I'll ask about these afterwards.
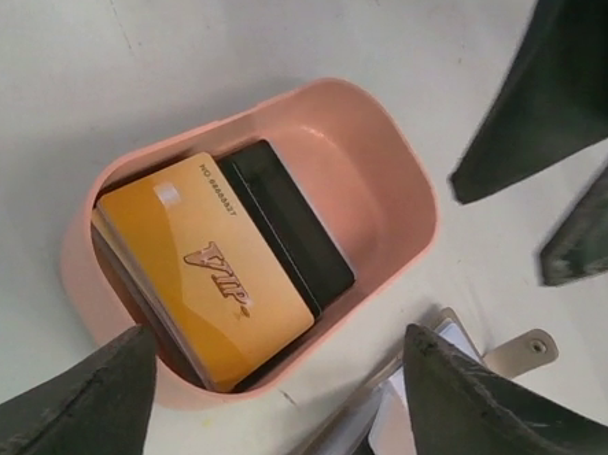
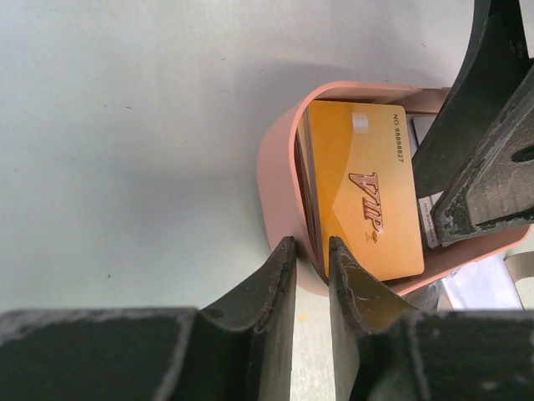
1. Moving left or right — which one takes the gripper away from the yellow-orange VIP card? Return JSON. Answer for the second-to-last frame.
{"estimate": "right"}
